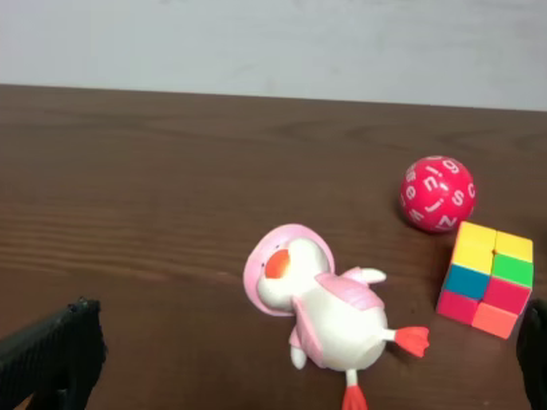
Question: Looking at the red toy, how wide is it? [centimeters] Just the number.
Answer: 5.8

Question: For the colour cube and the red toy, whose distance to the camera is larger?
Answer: red toy

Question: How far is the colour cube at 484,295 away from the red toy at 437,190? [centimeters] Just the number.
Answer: 9.3

